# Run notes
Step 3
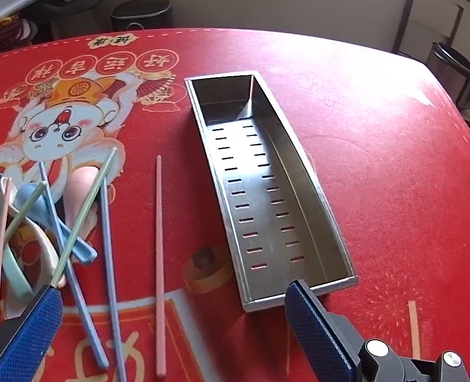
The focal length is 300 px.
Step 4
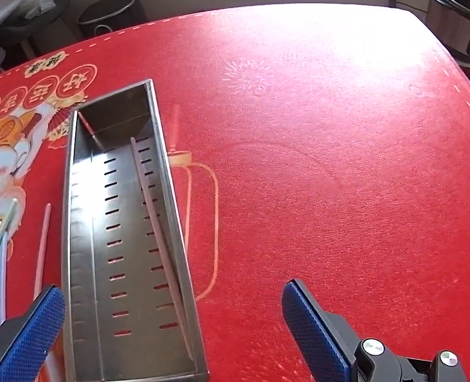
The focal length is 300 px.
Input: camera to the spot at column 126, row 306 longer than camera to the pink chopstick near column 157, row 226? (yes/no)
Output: no
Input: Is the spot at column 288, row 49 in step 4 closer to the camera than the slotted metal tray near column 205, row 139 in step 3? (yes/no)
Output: no
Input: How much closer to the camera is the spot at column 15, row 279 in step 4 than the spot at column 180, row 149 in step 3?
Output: 4.2 inches
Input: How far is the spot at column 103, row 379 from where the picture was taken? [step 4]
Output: 6.9 inches
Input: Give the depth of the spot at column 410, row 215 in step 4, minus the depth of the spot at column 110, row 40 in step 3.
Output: -10.7 inches
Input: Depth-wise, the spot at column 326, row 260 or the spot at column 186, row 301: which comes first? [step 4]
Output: the spot at column 186, row 301
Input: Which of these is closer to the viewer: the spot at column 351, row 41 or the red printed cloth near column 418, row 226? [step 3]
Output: the red printed cloth near column 418, row 226
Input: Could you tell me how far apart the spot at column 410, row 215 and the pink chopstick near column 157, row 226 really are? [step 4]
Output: 8.7 inches
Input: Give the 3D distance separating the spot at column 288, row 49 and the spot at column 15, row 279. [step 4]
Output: 16.5 inches
